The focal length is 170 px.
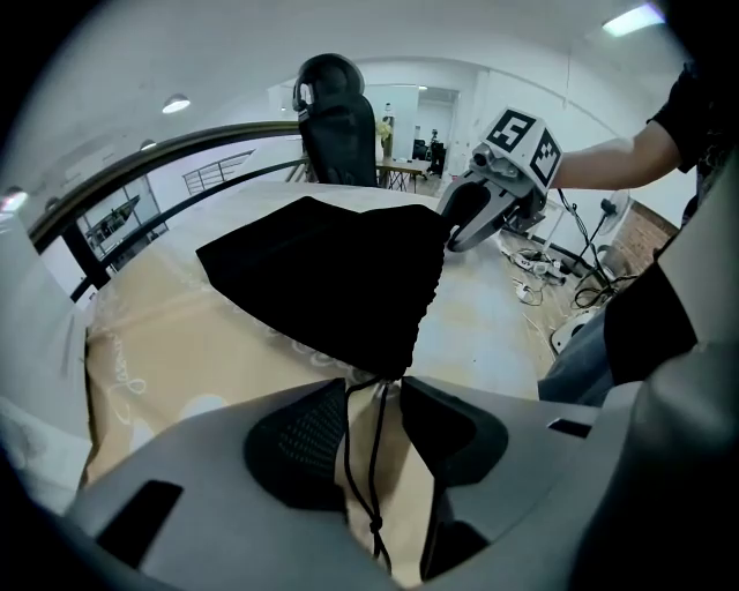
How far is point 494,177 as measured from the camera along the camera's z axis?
166 millimetres

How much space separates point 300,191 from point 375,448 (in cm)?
55.2

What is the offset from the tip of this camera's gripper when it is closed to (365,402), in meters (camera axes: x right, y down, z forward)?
(-0.012, 0.015, -0.009)

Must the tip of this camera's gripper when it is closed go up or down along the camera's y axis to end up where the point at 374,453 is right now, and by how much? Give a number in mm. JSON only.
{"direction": "down", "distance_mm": 38}

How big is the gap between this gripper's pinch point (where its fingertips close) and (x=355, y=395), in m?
0.023

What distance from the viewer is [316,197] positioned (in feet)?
1.235

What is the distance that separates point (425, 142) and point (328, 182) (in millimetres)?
4531

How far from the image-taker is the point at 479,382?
0.356 feet

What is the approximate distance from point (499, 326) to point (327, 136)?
681mm

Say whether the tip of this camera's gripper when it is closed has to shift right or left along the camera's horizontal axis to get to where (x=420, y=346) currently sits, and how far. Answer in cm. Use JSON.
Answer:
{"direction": "right", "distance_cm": 3.0}

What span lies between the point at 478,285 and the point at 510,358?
0.290 ft

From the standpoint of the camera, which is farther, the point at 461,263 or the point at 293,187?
the point at 293,187

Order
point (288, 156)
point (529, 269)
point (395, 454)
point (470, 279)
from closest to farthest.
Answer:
point (395, 454), point (470, 279), point (529, 269), point (288, 156)

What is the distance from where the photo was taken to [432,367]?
0.118m

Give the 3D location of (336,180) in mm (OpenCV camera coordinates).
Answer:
(-139, -450, 610)

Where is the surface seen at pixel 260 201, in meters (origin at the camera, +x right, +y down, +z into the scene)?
(-0.290, -0.243, 0.378)

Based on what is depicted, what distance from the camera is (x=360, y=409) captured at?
3.84 inches

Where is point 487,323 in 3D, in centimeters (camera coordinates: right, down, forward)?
(10.9, 2.8, 14.6)

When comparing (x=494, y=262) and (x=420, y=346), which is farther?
(x=494, y=262)

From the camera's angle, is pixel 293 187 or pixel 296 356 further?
pixel 293 187

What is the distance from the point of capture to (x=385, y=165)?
979 mm

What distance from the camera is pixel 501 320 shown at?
14.8cm

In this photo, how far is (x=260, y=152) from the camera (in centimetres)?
170.3

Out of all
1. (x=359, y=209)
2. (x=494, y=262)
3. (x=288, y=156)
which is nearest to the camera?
(x=494, y=262)

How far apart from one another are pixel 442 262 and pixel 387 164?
1.190 m

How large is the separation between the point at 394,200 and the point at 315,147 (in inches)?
19.06

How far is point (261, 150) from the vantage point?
1.699 meters
